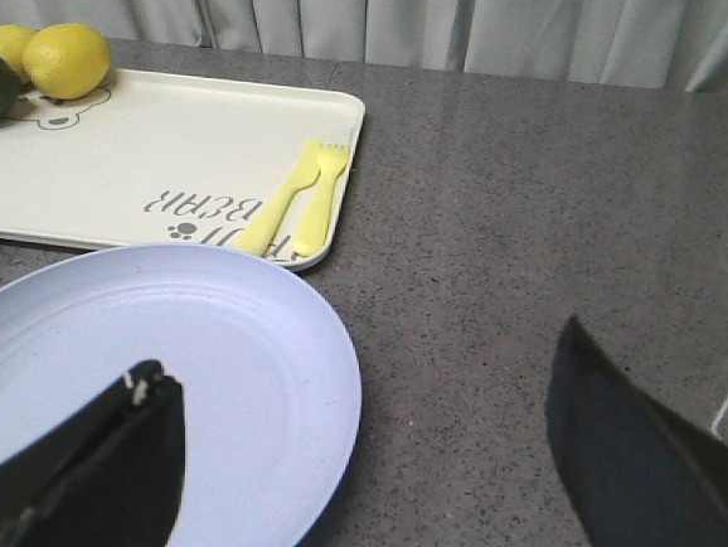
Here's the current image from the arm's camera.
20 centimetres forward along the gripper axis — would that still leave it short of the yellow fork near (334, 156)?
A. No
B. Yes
B
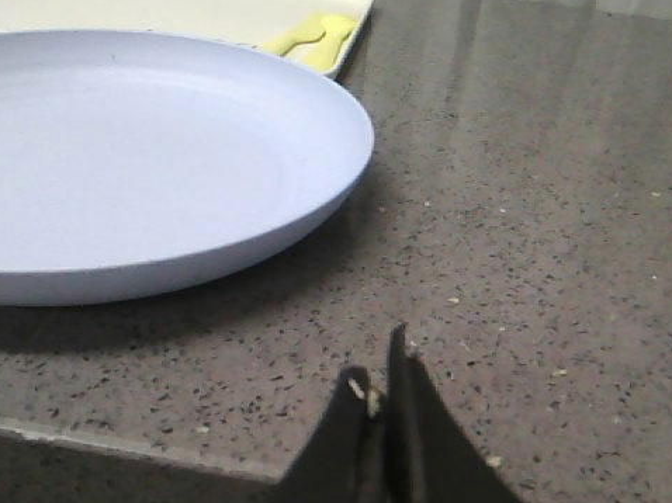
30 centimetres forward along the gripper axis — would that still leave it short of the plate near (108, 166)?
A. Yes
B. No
B
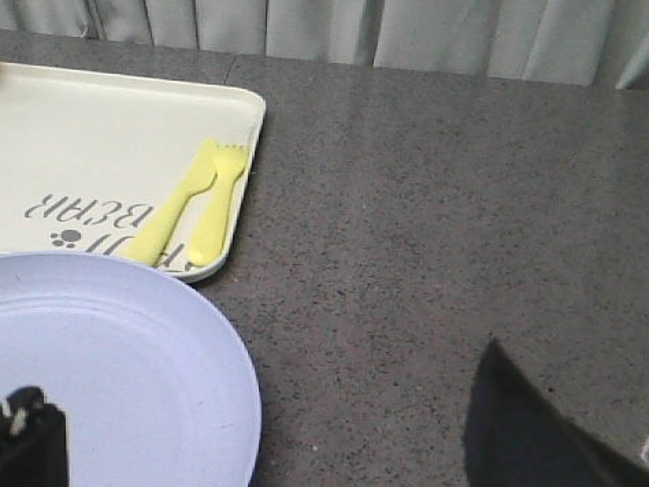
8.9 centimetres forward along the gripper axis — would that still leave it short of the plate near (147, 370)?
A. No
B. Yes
B
